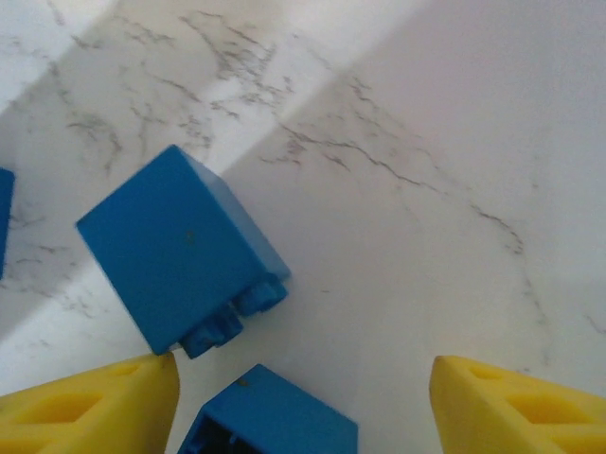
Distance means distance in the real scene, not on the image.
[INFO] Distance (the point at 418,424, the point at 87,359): 10.1 centimetres
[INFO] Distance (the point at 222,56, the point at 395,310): 9.9 centimetres
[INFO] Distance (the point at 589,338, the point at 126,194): 12.2 centimetres
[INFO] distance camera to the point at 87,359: 11.7 centimetres
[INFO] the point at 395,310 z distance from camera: 10.5 centimetres
